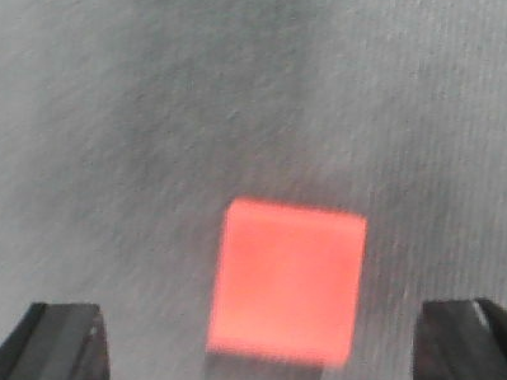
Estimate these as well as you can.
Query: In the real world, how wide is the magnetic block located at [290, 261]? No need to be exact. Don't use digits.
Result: three centimetres
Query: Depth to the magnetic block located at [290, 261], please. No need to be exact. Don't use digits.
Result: fifteen centimetres
